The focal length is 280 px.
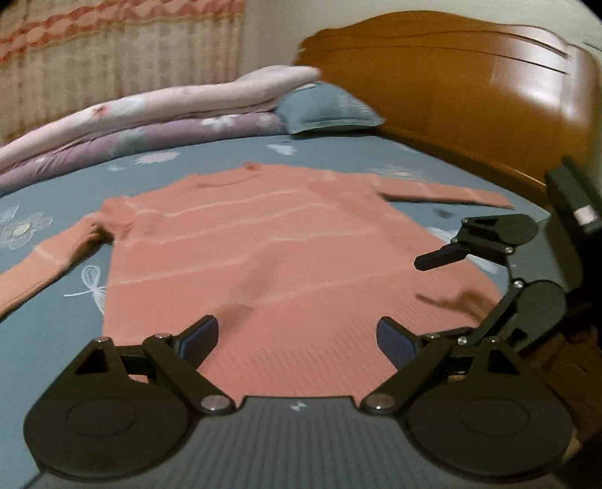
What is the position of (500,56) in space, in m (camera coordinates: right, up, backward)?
(0.682, 0.665, -0.576)

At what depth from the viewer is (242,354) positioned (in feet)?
0.73

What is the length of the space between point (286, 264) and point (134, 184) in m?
0.48

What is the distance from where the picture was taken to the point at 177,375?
7.1cm

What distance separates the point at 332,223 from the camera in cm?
42.0

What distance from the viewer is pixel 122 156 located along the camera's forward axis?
0.81 metres

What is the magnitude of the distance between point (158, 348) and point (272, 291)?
0.20 m

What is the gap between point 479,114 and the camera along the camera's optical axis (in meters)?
0.71

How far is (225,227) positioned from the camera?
1.315ft

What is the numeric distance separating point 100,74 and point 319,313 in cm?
256.4

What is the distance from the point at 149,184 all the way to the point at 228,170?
194 millimetres

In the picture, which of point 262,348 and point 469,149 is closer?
point 262,348

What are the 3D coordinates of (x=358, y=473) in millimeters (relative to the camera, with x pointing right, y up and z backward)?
(11, -41, -39)

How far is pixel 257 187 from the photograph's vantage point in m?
0.53

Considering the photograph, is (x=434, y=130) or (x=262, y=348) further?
(x=434, y=130)

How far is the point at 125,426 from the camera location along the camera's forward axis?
0.04 meters

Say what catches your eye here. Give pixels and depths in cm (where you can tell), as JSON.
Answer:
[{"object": "bed", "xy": [45, 339]}, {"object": "pink sweater", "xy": [263, 241], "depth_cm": 37.1}]

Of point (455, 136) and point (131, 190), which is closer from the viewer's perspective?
point (131, 190)
